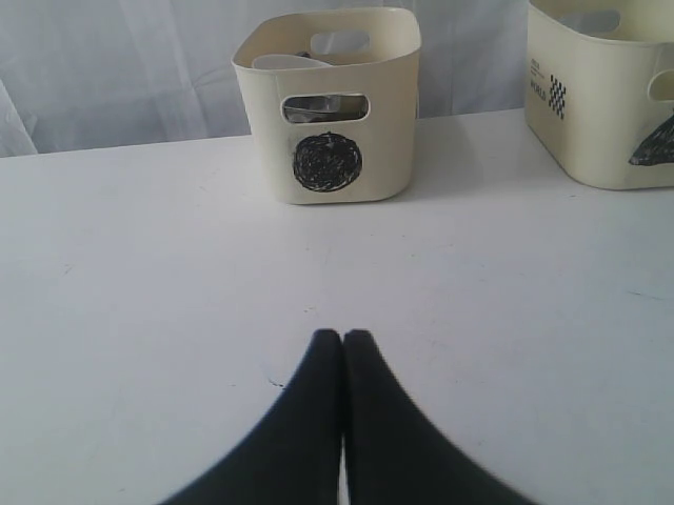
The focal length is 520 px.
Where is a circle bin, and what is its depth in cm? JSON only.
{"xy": [333, 125], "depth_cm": 47.0}
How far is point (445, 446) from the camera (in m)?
0.074
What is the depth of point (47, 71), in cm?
73.7
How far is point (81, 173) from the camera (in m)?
0.660
